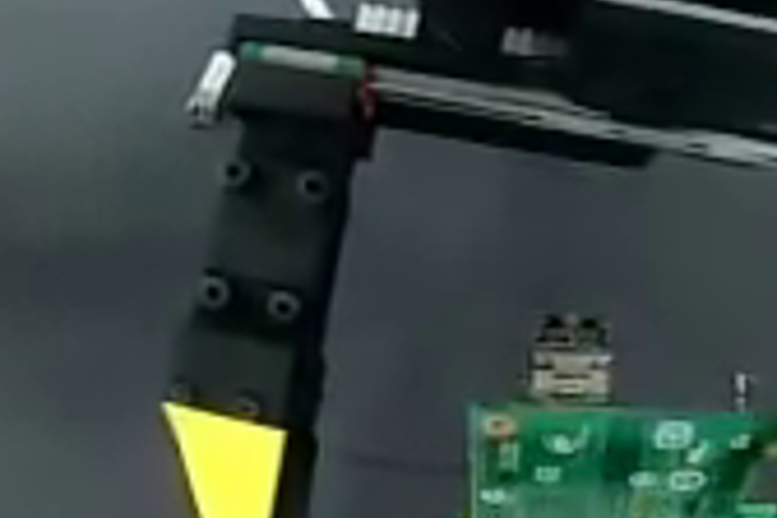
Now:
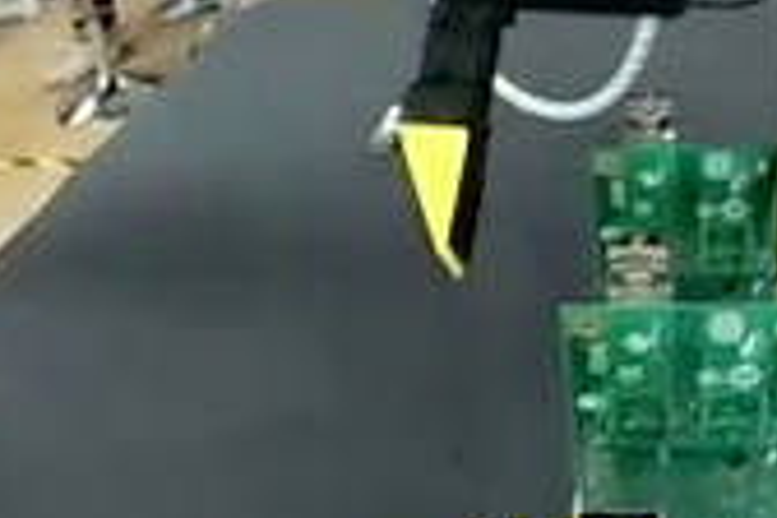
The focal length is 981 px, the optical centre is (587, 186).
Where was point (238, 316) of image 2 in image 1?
[14, 366]
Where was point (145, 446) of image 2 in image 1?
out of view
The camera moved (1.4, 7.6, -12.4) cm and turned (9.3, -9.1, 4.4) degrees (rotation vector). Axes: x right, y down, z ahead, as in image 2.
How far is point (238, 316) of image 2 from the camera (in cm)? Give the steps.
Match in image 1: (14, 366)
Lens distortion: too large to triangulate
Depth ≈ 47.5 cm
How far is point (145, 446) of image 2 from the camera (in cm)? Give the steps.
Match in image 1: out of view, so can't triangulate
Depth ≈ 39.5 cm
